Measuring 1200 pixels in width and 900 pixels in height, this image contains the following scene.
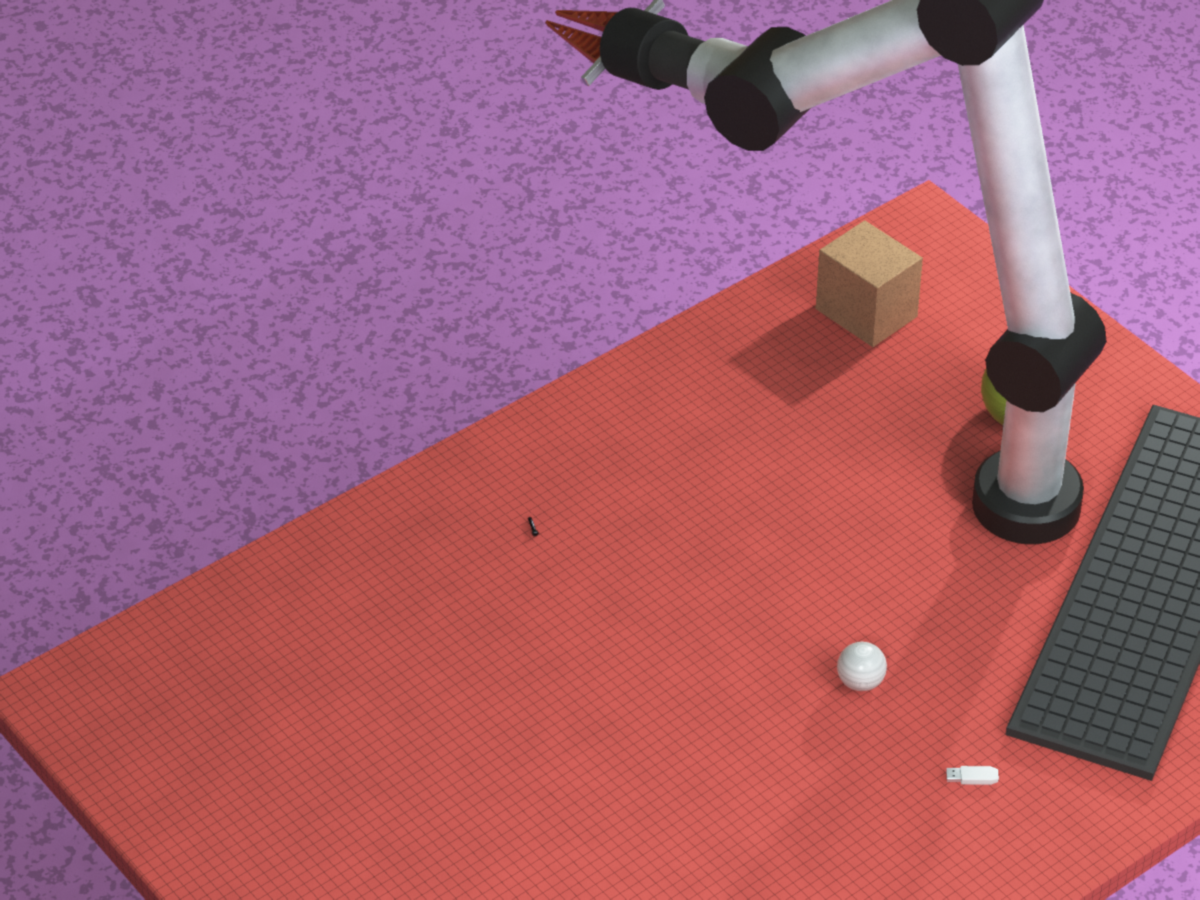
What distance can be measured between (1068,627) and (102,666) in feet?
2.77

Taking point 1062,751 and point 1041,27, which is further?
point 1041,27

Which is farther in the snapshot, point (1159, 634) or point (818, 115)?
point (818, 115)

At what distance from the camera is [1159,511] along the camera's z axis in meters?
3.07

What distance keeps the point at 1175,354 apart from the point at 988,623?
1253mm

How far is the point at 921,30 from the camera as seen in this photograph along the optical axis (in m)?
2.76

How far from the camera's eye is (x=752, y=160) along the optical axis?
14.519ft

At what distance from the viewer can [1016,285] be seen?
288.9 cm

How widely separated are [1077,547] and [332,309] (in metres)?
1.41

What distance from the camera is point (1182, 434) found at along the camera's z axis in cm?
313.9

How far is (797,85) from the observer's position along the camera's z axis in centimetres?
283.4

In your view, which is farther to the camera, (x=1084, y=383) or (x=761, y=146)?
(x=1084, y=383)

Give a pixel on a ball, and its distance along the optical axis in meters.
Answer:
[861, 666], 2.906 meters

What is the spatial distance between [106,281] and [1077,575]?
1.65 m

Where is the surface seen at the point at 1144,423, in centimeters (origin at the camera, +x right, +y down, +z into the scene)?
(50.7, -2.5, 315.6)

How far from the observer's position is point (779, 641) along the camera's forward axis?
297.7 cm

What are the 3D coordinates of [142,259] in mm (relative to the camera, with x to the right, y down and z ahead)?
(-578, -241, 4285)

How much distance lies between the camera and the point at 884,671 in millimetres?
2918

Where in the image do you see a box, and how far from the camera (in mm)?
(868,283), 3201 mm
